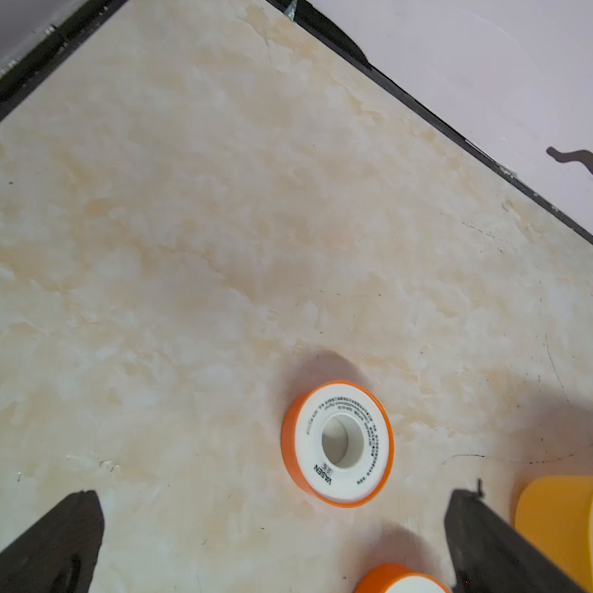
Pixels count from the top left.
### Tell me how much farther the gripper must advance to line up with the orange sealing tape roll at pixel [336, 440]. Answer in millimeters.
130mm

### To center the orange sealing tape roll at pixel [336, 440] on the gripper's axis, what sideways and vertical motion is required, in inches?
Right: 2.0in; down: 4.3in

